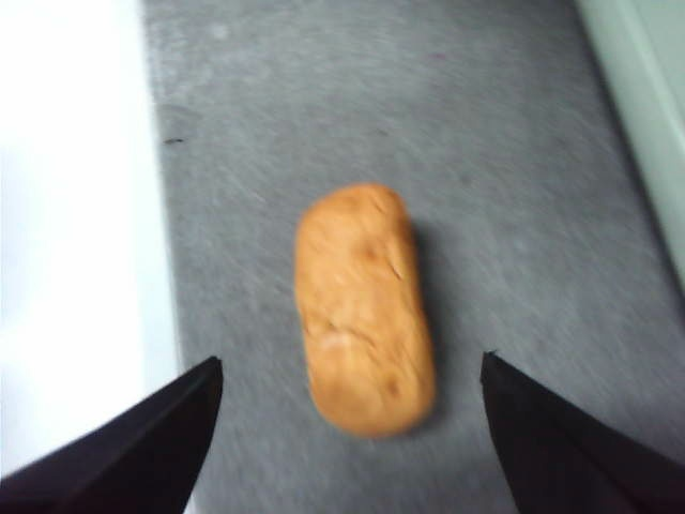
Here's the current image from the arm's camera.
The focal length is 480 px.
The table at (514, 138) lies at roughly 9 inches from the camera.
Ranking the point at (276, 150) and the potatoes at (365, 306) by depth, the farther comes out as the point at (276, 150).
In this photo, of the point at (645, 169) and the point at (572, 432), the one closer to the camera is the point at (572, 432).
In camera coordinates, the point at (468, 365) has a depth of 8 inches.
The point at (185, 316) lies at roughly 9 inches from the camera.
